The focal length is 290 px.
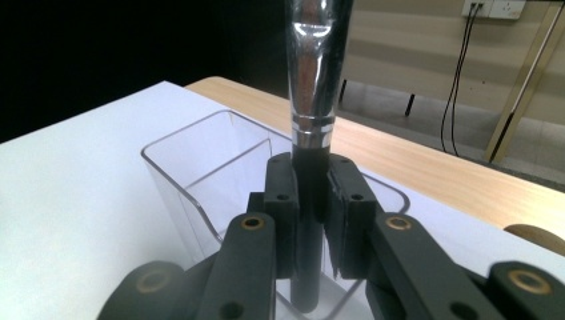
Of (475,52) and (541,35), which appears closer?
(541,35)

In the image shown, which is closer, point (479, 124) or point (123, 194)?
point (123, 194)

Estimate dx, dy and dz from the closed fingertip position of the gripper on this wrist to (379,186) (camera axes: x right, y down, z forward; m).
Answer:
(0.028, 0.004, -0.001)

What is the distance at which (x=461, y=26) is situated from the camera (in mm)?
1045

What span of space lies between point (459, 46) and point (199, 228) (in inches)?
49.75

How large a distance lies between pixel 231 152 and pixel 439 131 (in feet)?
5.111

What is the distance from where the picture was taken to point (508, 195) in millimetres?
270

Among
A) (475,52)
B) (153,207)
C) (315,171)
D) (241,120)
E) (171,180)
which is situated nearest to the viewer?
(315,171)

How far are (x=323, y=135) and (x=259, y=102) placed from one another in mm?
406

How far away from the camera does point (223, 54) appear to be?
0.999 m

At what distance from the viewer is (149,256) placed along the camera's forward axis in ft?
0.730

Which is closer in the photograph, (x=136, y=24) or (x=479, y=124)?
(x=136, y=24)

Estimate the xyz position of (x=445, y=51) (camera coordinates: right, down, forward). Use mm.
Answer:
(638, -420, 1120)

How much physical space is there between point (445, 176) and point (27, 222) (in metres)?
0.405

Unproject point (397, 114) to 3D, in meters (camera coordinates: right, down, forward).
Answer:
(0.666, -0.260, 1.662)

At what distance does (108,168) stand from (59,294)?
0.484 ft

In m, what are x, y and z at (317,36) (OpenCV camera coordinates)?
(0.008, -0.027, 0.064)

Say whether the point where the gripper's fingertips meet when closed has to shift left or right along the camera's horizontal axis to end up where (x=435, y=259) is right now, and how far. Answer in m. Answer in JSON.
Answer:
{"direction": "right", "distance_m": 0.021}

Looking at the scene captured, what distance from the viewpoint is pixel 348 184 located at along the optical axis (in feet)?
0.261

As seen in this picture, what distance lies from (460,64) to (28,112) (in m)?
1.362

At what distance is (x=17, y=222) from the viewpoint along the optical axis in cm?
26.4

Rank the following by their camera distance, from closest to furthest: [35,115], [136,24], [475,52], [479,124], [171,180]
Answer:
1. [171,180]
2. [35,115]
3. [136,24]
4. [475,52]
5. [479,124]

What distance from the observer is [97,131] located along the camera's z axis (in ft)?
1.276

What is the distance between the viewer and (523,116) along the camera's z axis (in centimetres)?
107.8

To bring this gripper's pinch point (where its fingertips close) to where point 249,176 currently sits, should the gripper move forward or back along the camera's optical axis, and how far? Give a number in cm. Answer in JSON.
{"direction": "forward", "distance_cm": 5.6}

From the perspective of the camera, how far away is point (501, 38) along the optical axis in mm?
992

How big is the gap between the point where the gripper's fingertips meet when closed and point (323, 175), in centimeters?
2.5
